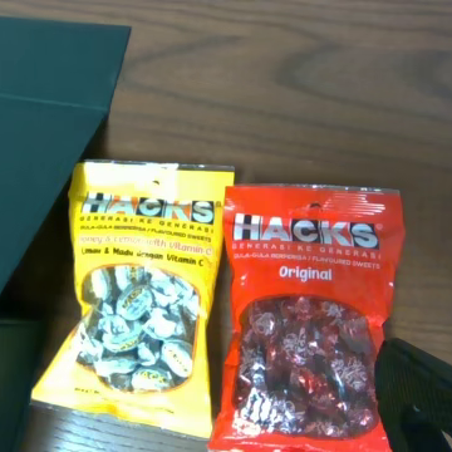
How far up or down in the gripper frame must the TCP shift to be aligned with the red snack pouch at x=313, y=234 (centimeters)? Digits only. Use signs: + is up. -4.0
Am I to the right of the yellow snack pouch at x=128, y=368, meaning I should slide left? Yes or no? yes
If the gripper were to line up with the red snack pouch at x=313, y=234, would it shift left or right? right
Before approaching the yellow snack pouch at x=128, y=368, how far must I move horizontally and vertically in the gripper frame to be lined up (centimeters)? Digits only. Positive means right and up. -2.6, -11.2
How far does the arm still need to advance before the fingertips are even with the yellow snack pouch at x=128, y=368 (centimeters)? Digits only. 11.7
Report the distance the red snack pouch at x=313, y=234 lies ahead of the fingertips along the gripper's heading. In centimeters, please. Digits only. 15.6
